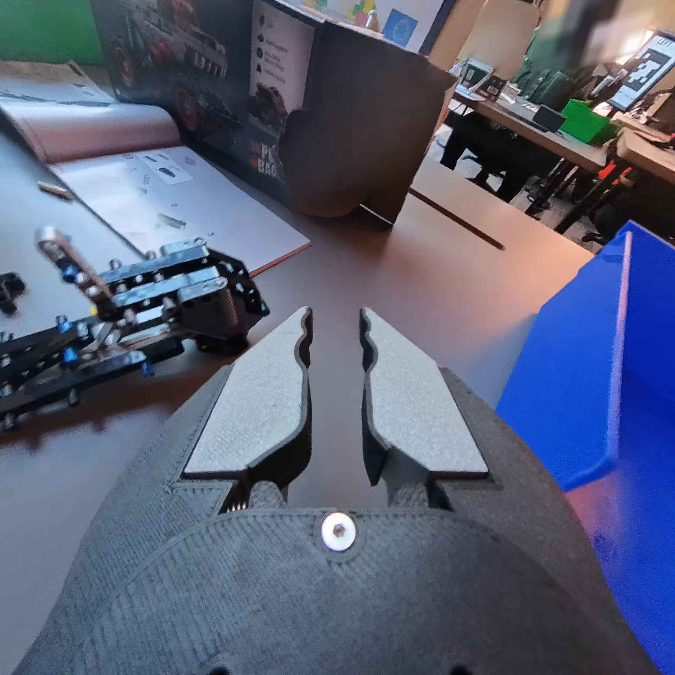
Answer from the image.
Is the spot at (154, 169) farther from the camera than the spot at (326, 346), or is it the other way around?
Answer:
the spot at (154, 169)
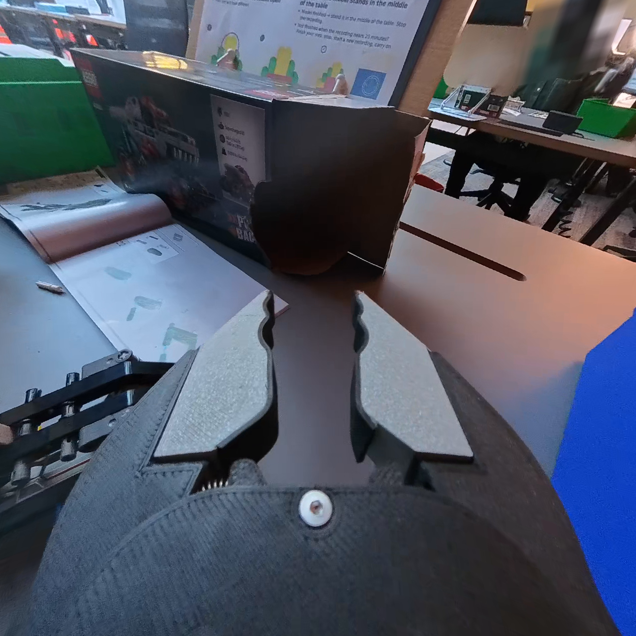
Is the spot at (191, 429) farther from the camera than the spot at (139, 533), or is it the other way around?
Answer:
the spot at (191, 429)
